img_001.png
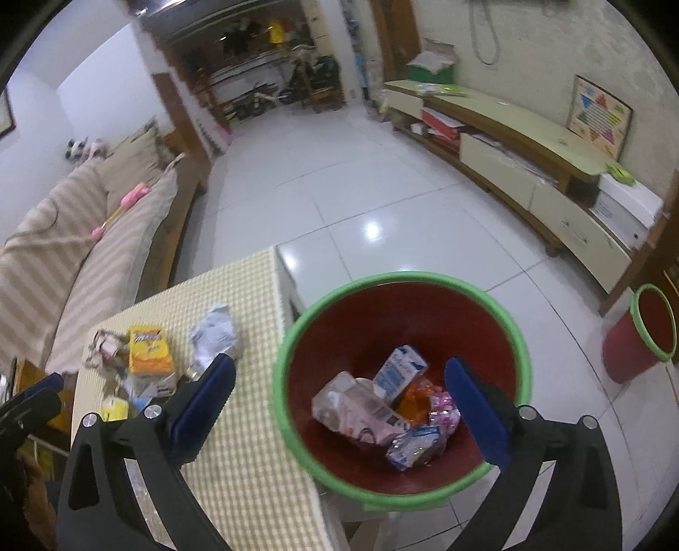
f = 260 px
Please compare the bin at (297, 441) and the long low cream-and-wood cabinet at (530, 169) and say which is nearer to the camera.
the bin
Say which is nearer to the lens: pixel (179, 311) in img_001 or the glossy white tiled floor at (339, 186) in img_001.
pixel (179, 311) in img_001
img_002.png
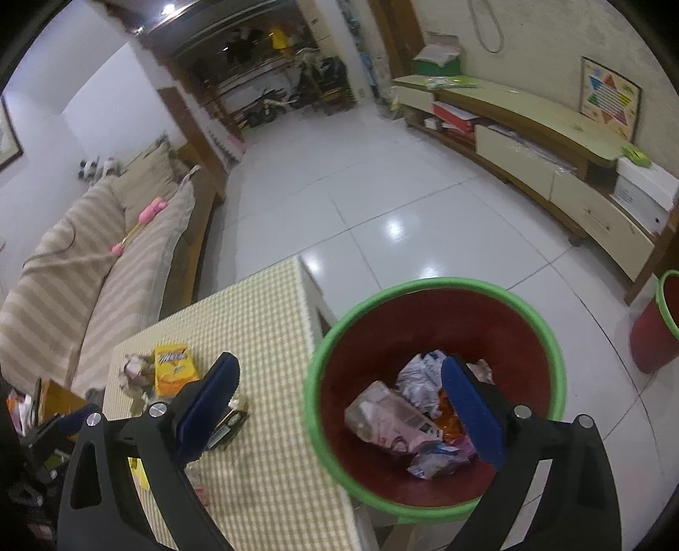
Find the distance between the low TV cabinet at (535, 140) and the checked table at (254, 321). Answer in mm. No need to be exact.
approximately 1085 mm
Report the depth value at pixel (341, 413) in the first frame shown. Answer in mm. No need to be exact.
approximately 274 mm
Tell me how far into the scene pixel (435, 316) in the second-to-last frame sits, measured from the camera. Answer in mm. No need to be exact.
approximately 315 mm
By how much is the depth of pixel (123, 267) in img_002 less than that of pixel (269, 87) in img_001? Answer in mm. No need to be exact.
2298 mm
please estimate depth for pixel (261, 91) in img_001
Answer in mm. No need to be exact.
approximately 3219 mm
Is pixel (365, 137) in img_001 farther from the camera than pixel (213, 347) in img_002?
yep
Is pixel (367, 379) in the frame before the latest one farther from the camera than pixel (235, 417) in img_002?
yep
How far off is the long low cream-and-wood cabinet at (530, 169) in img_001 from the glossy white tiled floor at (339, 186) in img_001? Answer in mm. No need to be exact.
approximately 943 mm
